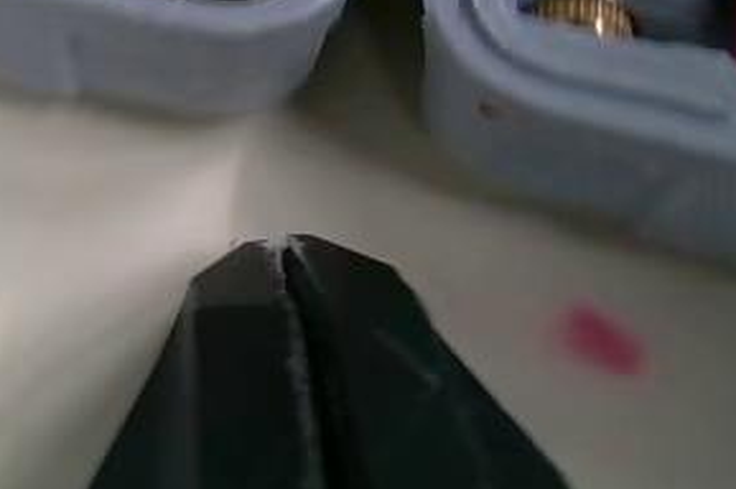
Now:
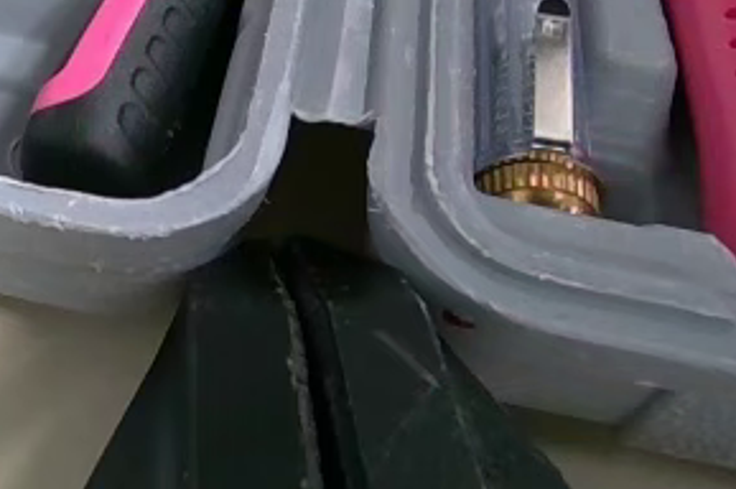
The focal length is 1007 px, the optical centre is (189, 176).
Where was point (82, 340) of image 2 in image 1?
[185, 139]
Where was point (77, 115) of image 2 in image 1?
out of view
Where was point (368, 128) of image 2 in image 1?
out of view
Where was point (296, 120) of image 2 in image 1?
out of view
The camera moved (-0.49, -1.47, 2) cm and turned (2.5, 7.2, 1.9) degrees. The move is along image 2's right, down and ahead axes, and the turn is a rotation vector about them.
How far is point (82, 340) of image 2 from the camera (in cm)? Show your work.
Same point in image 1: (185, 139)
Lens distortion: small
Without the rotation = (185, 139) rotated by (-2.5, -7.2, -1.9) degrees = (57, 185)
Disparity in y = 185 − 340 = -155 px
Pixels from centre = 185 − 176 = 9 px
Depth = (focal length × move down − pixels from centre × move ahead) / disparity = (1007 × (-1.47) − 9 × 2) / (-155) = (-1480.29 − 18) / (-155) = -1498.29 / (-155) = 9.7 cm
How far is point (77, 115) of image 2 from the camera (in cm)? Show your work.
Same point in image 1: out of view, so can't triangulate
Estimated depth ≈ 9.1 cm
